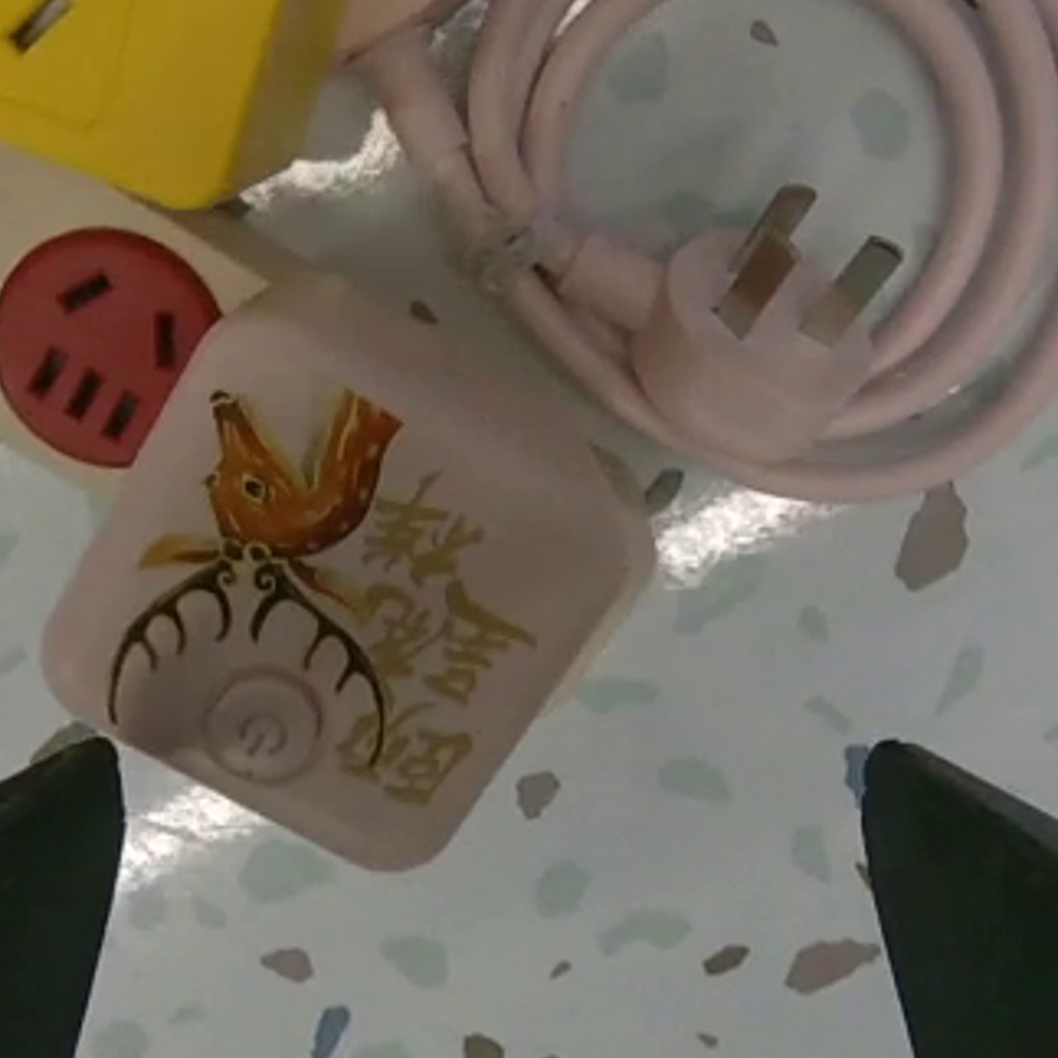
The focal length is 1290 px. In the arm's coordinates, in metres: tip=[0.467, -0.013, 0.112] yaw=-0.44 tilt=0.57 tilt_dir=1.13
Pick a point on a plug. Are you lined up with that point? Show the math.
Plug: at (755, 348)
Going straight down, the gripper lands at: (490, 751)
Gap right in the image ≈ 0.040 m
Gap up in the image ≈ 0.042 m
Image right, in the arm's axes = (cos(yaw), sin(yaw)) = (cos(-0.44), sin(-0.44)) = (0.905, -0.426)
Image up, in the arm's axes = (-sin(yaw), cos(yaw)) = (0.426, 0.905)
Move = gap right × image right + gap up × image up = 0.040 × (0.905, -0.426) + 0.042 × (0.426, 0.905) = (0.054, 0.021) m
New position = tip + move = (0.467, -0.013) + (0.054, 0.021) = (0.521, 0.008) m
Length of the move = √(0.054² + 0.021²) = 0.058 m
Lined up (within 0.02 m)? 0.058 ≥ 0.02, so no
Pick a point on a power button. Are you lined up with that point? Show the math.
Power button: at (266, 715)
Going straight down, the gripper lands at: (490, 751)
Gap right in the image ≈ -0.027 m
Gap up in the image ≈ 0.005 m
Image right, in the arm's axes = (cos(yaw), sin(yaw)) = (cos(-0.44), sin(-0.44)) = (0.905, -0.426)
Image up, in the arm's axes = (-sin(yaw), cos(yaw)) = (0.426, 0.905)
Move = gap right × image right + gap up × image up = -0.027 × (0.905, -0.426) + 0.005 × (0.426, 0.905) = (-0.022, 0.016) m
New position = tip + move = (0.467, -0.013) + (-0.022, 0.016) = (0.445, 0.003) m
Length of the move = √((-0.022)² + 0.016²) = 0.027 m
Lined up (within 0.02 m)? 0.027 ≥ 0.02, so no
